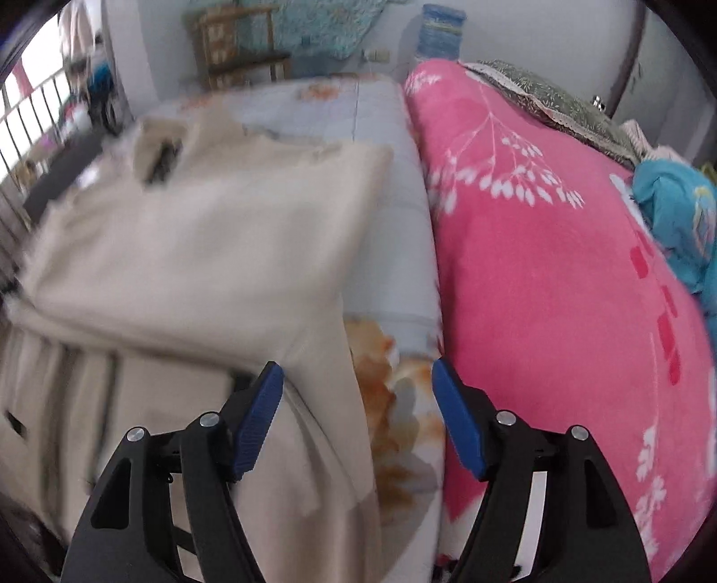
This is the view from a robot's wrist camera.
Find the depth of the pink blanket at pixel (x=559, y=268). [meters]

Approximately 0.161 meters.

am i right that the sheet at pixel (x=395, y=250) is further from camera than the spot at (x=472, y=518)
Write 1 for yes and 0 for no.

1

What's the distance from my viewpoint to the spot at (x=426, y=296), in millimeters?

Approximately 174 millimeters.

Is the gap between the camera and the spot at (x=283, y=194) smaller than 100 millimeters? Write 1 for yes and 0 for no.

0

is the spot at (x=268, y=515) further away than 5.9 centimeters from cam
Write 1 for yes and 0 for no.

1

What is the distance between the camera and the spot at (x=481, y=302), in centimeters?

Approximately 16.8 centimeters.

